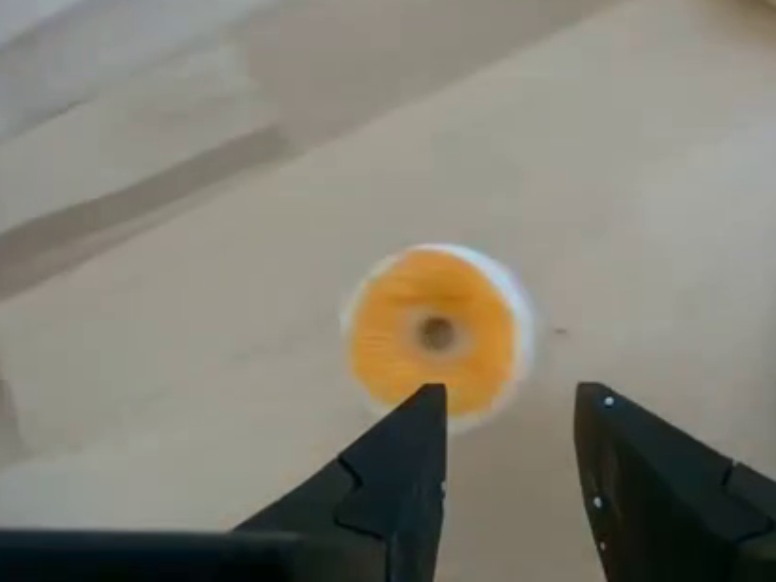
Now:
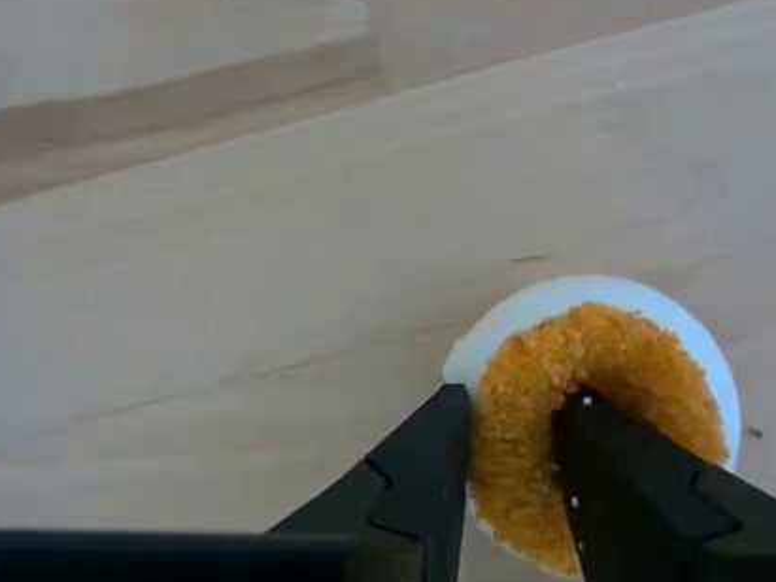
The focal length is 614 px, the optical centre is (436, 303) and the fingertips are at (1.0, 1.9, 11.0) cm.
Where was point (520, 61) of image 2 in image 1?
[374, 119]
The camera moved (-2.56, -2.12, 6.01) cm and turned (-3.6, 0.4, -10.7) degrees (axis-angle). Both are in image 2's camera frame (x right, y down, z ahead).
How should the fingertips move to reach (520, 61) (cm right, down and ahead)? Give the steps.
Same point in image 1: (374, 119)
Lens distortion: small
Corrected for the turn = (374, 119) rotated by (3.6, -0.4, 10.7) degrees = (408, 67)
Parallax in x = 408 − 520 = -112 px
Pixels from centre = 408 − 436 = -28 px
Depth = (focal length × move right − pixels from centre × move ahead) / parallax = (614 × (-2.56) − (-28) × 6.01) / (-112) = (-1571.84 − (-168.28)) / (-112) = -1403.56 / (-112) = 12.5 cm
Right of the camera = (x − centre x) × depth / focal length = (520 − 436) × 12.5 / 614 = 1.7 cm
Down from the camera = (y − centre y) × depth / focal length = (61 − 303) × 12.5 / 614 = -4.9 cm
From the fingertips = (right, down, depth) − fingertips = (1.7, -4.9, 12.5) − (1.0, 1.9, 11.0) = (0.7, -6.8, 1.5) cm
Between the fingers? no
